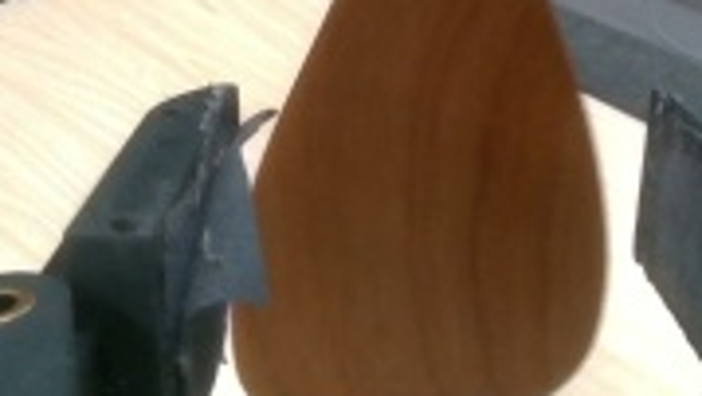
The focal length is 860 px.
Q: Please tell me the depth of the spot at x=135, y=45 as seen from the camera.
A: Close to 24.1 in.
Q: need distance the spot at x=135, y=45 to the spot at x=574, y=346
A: My estimate is 20.2 in.
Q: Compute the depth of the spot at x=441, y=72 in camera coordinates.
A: I'd say 5.4 in.
